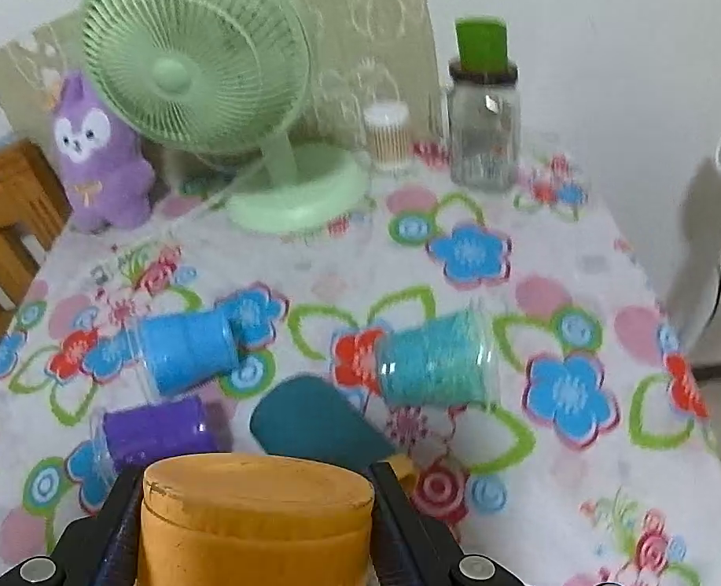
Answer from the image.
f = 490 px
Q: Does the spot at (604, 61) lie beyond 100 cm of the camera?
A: No.
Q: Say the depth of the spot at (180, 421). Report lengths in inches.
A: Approximately 11.9 in.
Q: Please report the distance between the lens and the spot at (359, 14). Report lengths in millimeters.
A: Approximately 519 mm.
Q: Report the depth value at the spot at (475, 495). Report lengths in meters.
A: Approximately 0.301 m.
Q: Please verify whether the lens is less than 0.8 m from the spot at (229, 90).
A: Yes.
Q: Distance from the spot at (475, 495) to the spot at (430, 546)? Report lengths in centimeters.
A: Approximately 24.4 cm.
